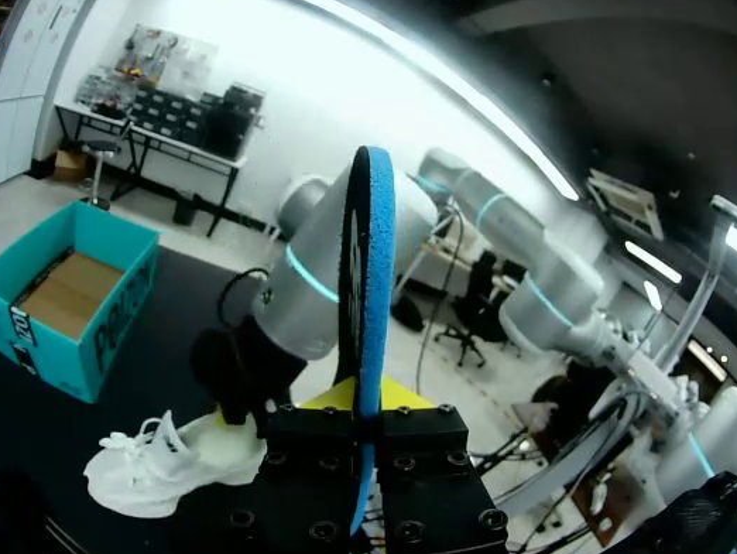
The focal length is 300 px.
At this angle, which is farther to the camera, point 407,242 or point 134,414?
point 134,414

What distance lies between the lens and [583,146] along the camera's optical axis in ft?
10.333

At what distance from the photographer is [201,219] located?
2734 mm

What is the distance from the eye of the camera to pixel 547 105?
2794 millimetres

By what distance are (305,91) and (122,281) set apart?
9.250ft

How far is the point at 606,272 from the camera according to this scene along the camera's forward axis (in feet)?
16.603

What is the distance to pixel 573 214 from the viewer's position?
165.16 inches

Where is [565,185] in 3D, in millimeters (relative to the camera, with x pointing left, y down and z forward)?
(-2870, -1298, 3509)

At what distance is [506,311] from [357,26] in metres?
3.259

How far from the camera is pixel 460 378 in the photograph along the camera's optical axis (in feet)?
8.803

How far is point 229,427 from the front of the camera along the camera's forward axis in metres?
0.321

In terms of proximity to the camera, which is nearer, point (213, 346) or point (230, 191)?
point (213, 346)

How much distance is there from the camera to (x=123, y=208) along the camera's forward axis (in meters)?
2.053

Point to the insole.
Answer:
(366,273)

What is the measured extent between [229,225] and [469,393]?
300.8cm

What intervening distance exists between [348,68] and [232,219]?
205.0 centimetres

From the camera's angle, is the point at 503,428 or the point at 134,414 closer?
the point at 134,414

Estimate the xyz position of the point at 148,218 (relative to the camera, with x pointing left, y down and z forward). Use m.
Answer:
(2.057, -0.524, 2.200)
